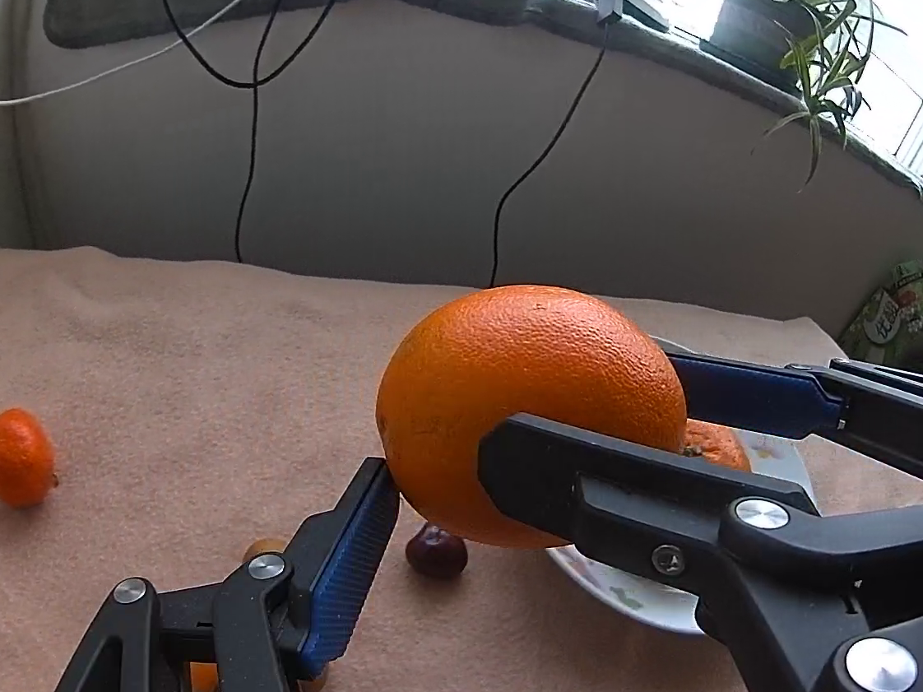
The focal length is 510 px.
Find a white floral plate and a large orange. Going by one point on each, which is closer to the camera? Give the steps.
White floral plate: pixel (653, 604), depth ≈ 17.8 cm
Large orange: pixel (493, 355), depth ≈ 9.8 cm
Depths: 9.8 < 17.8
Answer: large orange
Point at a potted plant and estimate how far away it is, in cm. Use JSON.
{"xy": [800, 28], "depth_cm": 39.5}
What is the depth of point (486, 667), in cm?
16.3
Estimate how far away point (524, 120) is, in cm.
40.5
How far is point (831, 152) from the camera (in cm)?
52.2
